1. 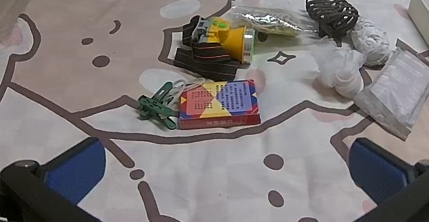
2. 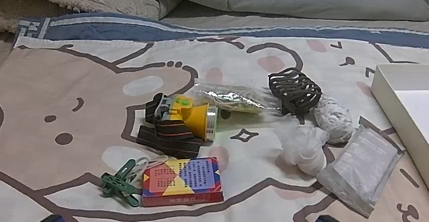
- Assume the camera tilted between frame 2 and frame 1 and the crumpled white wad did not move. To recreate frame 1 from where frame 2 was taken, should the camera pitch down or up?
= down
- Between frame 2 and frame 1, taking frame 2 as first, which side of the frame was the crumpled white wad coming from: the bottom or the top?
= the bottom
